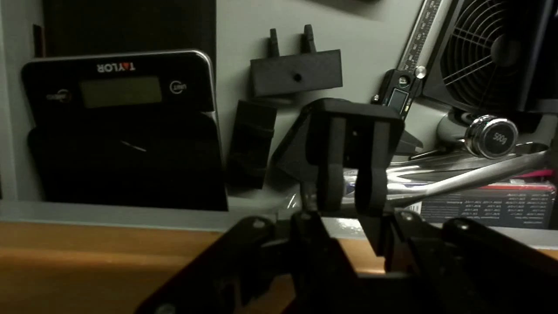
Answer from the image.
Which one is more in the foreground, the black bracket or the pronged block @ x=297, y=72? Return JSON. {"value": "black bracket"}
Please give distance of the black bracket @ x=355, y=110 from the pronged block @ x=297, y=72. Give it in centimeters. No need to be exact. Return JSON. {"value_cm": 14}
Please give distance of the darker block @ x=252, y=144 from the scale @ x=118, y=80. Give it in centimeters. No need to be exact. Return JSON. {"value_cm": 12}
